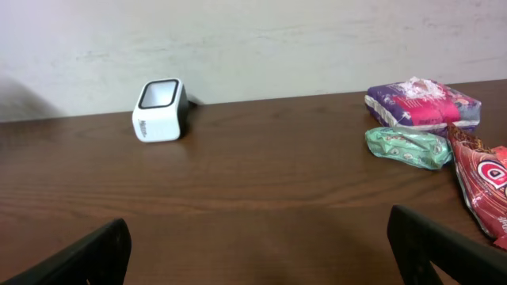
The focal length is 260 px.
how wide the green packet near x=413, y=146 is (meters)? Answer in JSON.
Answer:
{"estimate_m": 0.047}
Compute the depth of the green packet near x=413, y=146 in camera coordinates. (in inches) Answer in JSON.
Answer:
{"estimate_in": 13.8}
